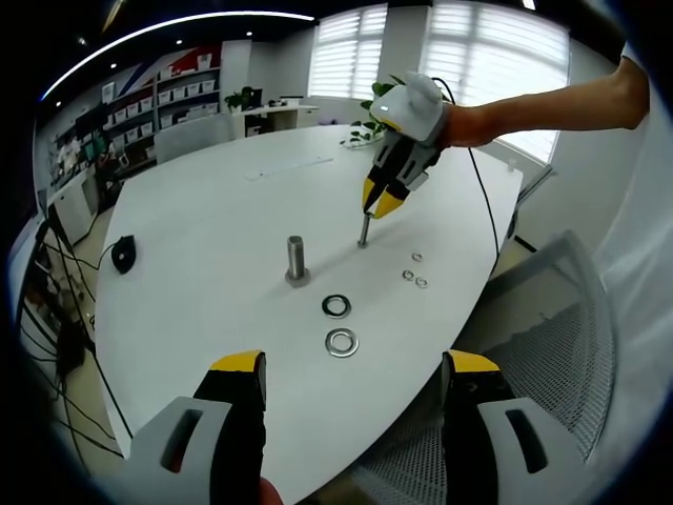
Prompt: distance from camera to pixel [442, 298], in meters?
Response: 0.30m

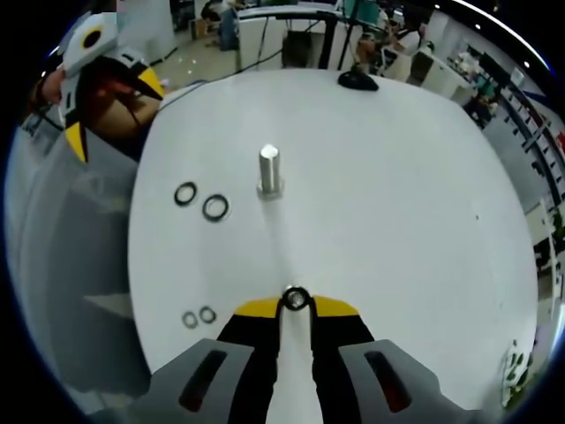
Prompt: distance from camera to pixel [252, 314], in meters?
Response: 0.08m

